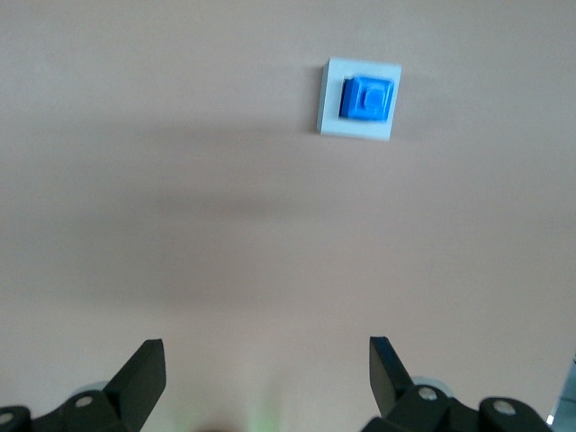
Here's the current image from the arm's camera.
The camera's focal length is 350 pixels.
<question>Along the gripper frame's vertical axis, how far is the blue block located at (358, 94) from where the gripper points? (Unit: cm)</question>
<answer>up: 15.8 cm</answer>
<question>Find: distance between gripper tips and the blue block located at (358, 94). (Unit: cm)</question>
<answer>around 30.5 cm</answer>
